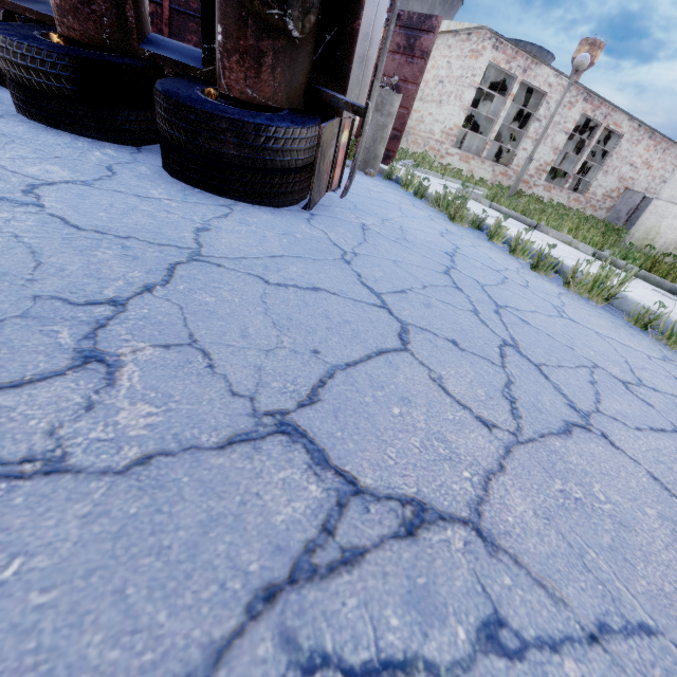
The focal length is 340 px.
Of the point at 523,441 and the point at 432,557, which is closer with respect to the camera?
the point at 432,557

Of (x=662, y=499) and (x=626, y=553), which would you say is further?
(x=662, y=499)

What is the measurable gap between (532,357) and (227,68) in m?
2.89

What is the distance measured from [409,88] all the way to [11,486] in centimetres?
986

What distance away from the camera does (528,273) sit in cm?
357

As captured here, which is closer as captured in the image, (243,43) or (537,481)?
(537,481)

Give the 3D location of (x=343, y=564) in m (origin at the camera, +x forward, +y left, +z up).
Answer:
(0.71, -0.01, -0.47)

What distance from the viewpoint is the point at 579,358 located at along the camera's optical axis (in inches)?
80.1

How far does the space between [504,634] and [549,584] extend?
0.66ft

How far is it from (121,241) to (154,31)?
29.2 ft

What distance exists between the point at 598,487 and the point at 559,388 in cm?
59

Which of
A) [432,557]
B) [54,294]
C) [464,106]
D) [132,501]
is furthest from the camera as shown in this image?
[464,106]

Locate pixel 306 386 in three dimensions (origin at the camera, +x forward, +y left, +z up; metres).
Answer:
(1.13, 0.11, -0.16)

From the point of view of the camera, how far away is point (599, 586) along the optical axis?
0.84 metres

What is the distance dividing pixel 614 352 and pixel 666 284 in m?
4.73

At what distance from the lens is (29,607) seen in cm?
53

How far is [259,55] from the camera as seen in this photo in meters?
2.42

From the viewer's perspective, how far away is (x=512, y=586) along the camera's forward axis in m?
0.78

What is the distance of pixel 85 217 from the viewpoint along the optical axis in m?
1.67

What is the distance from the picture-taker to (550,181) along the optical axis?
19.1m

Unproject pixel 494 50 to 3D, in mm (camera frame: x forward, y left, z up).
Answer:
(13266, -6115, 11297)

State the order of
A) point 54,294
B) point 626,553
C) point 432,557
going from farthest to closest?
point 54,294 > point 626,553 > point 432,557

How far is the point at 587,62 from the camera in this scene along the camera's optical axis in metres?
7.57
